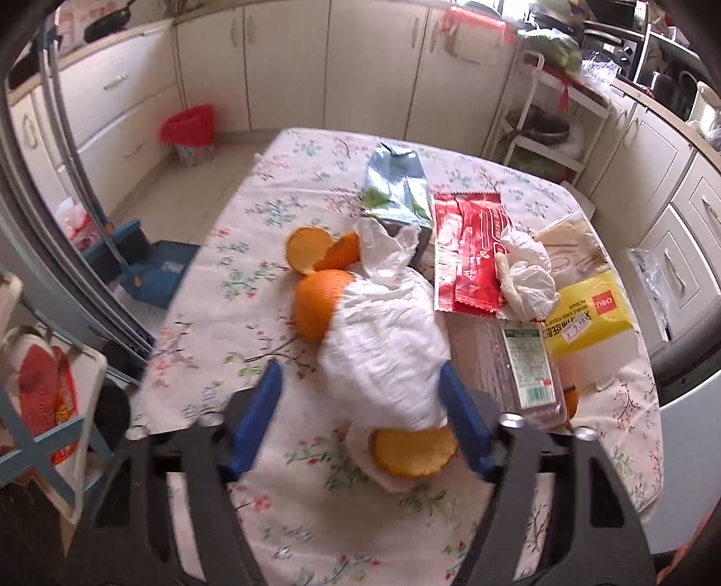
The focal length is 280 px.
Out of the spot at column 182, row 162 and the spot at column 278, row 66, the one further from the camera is the spot at column 182, row 162.
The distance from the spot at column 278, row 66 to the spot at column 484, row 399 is 1300 millimetres.
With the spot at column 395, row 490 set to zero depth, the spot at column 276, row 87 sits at 796 millimetres.
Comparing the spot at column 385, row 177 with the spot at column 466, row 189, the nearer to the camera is the spot at column 385, row 177.
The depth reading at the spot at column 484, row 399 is 86 millimetres.
